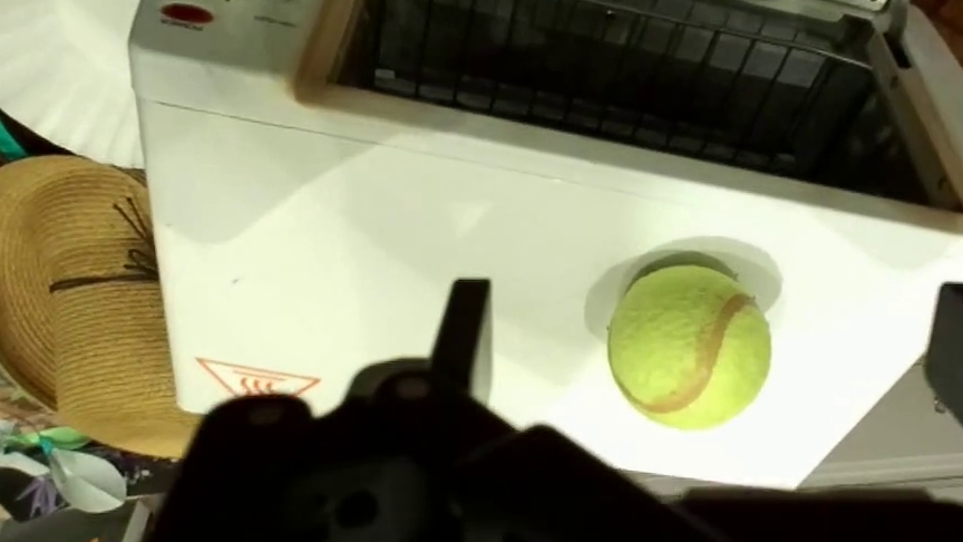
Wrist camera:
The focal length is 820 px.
the ball @ [689, 350] - width (millimeters): 63
distance the ball @ [689, 350] to the microwave @ [313, 231] (millimeters): 151
viewer distance to the ball @ [689, 350] (millimeters): 296
